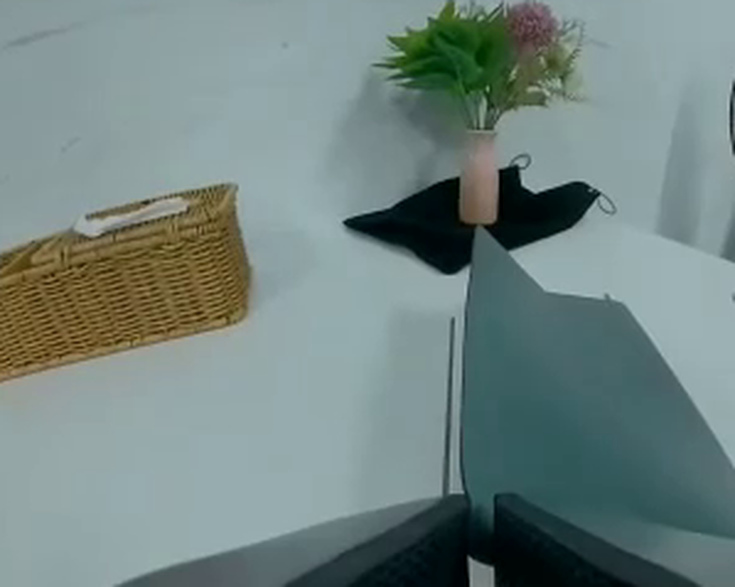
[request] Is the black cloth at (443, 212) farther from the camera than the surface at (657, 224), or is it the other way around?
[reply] the surface at (657, 224)
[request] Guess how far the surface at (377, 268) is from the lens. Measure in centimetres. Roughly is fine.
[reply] about 40 centimeters
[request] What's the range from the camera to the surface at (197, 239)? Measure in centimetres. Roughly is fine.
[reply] about 29 centimeters
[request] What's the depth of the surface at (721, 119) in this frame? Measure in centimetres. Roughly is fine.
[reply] about 87 centimeters
